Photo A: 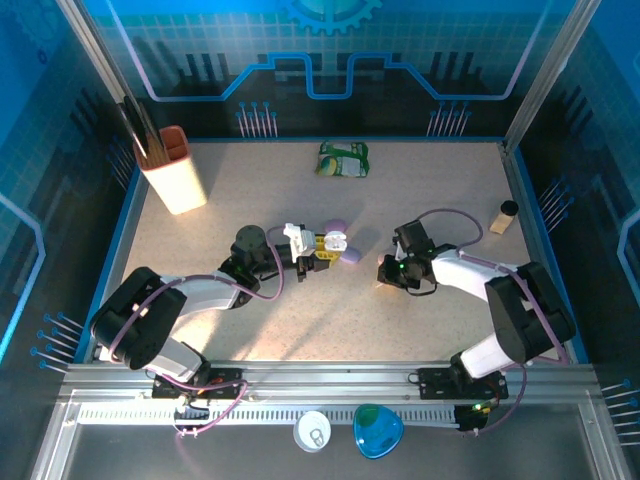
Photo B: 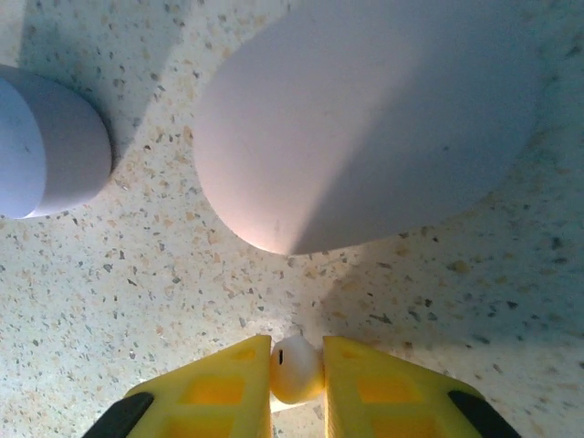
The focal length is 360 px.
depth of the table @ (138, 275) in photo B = 0.122 m
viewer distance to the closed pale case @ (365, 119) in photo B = 0.054 m
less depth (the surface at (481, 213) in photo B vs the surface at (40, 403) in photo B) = the surface at (481, 213) in photo B
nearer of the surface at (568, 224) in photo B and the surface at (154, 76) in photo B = the surface at (568, 224) in photo B
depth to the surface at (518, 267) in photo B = 0.073 m
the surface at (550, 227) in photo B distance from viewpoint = 0.070 m
